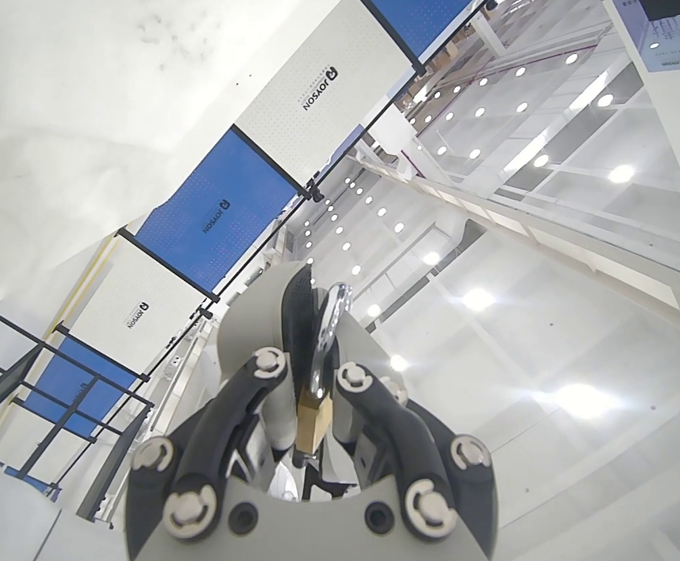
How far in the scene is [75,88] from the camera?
0.142 metres

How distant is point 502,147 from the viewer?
1042.6 cm

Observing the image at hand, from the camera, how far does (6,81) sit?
0.346ft

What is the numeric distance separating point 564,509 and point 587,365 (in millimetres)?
2745

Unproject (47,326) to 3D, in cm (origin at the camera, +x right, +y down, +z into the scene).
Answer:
(-322.5, 50.2, 323.6)

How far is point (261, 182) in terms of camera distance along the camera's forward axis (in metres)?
3.041

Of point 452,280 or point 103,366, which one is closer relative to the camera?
point 103,366

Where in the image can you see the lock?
[312, 424]

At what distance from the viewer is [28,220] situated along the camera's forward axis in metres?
0.201

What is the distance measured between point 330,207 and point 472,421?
961.0cm

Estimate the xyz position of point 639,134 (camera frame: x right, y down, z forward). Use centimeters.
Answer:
(710.3, -347.1, 764.3)

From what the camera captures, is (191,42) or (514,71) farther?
(514,71)

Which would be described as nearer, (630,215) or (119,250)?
(119,250)

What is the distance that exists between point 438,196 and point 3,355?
11341 mm

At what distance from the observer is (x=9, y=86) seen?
4.25 inches

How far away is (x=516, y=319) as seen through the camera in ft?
26.636

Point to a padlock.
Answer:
[330,321]

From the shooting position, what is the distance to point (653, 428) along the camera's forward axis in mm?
5281

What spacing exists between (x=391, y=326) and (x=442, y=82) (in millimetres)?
10081
